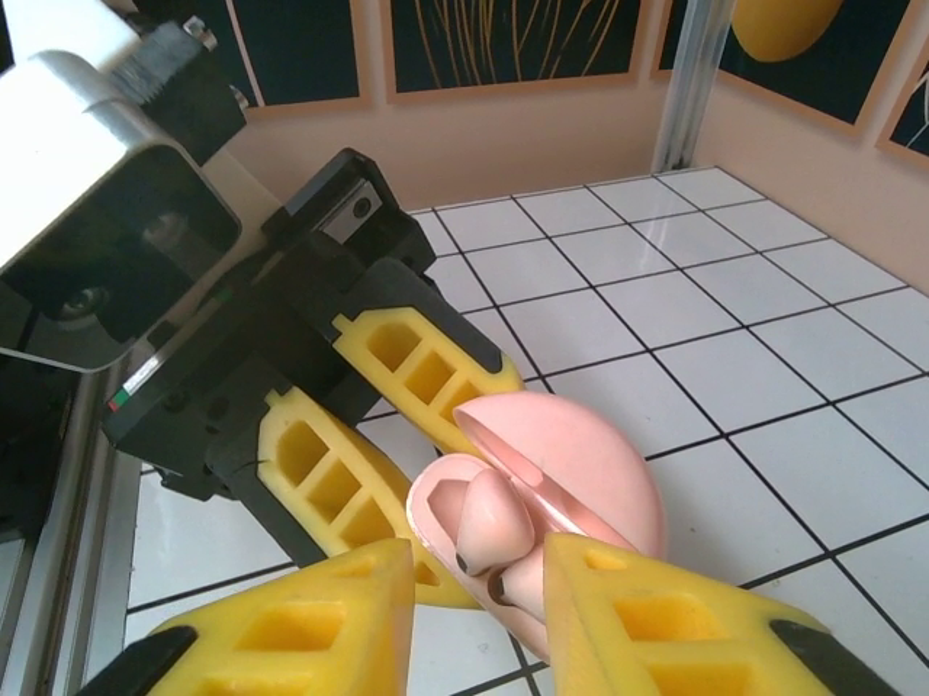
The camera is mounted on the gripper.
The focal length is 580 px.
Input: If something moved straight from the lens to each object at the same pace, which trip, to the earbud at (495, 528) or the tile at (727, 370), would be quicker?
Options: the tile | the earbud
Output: the earbud
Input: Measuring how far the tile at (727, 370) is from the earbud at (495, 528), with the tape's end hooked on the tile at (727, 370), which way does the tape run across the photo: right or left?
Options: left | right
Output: left
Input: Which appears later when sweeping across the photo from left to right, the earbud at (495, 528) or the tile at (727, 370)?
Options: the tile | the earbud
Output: the tile
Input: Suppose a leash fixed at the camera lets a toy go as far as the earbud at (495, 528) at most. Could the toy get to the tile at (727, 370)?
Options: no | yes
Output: no
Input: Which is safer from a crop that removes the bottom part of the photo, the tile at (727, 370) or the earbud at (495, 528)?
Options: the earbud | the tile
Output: the tile
